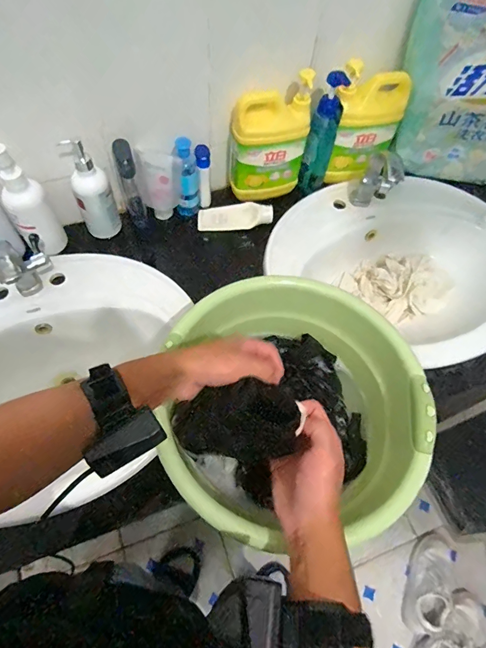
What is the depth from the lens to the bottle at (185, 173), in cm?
75.7
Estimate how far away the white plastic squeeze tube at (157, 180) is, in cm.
74.8
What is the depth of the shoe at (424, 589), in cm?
112.7
